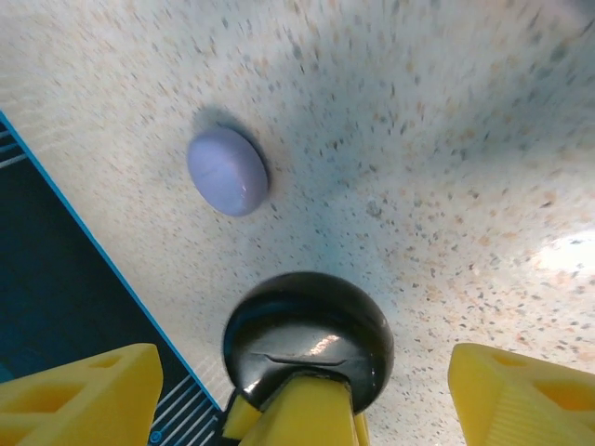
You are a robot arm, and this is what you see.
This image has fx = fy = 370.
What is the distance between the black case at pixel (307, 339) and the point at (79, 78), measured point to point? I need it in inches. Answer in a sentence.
The straight-line distance between the black case at pixel (307, 339) and the point at (79, 78) is 11.0 inches.
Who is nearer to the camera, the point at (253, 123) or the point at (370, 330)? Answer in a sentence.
Out of the point at (253, 123) and the point at (370, 330), closest to the camera is the point at (370, 330).
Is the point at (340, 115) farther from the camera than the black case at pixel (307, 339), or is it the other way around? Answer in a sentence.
Between the point at (340, 115) and the black case at pixel (307, 339), the one lying at greater depth is the point at (340, 115).
